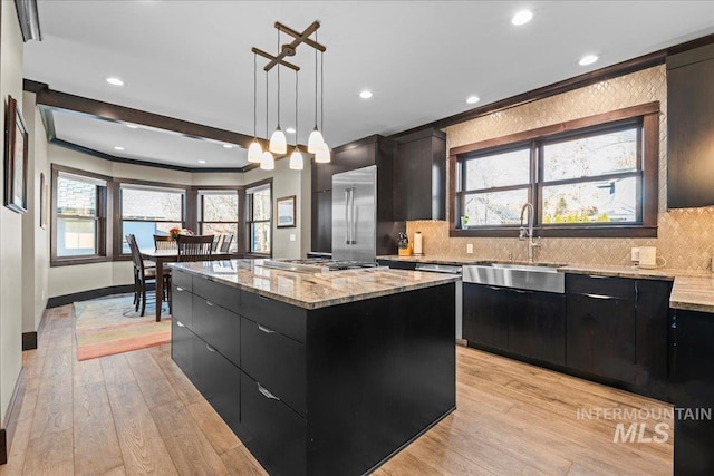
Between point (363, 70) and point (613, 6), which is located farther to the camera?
point (363, 70)

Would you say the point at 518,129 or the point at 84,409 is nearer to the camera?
the point at 84,409

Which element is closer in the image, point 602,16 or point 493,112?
point 602,16

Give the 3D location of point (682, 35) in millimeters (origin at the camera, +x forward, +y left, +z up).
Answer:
(2445, -2399, 1498)

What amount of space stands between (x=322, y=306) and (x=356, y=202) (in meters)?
3.62

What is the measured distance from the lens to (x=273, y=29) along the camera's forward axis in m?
2.43

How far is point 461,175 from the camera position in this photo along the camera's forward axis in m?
4.31

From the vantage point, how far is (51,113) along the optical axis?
408 cm

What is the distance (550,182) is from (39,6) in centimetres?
444

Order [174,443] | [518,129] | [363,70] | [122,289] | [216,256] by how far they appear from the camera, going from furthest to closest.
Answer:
[122,289] > [216,256] > [518,129] > [363,70] > [174,443]

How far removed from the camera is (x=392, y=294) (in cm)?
174

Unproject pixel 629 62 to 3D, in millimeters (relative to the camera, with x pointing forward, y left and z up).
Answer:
(2818, -2319, 1489)

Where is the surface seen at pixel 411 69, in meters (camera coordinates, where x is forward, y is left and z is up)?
(3.02, -0.49, 1.53)

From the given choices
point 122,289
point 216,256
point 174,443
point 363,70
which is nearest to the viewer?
point 174,443

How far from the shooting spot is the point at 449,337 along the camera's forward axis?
213cm

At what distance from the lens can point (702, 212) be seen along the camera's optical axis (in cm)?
260

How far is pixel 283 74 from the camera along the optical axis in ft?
10.00

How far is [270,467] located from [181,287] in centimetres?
179

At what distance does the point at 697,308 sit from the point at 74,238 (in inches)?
299

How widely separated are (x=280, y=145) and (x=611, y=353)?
296 cm

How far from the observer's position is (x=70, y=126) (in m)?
4.59

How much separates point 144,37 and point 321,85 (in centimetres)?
148

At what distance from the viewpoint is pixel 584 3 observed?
2.13 meters
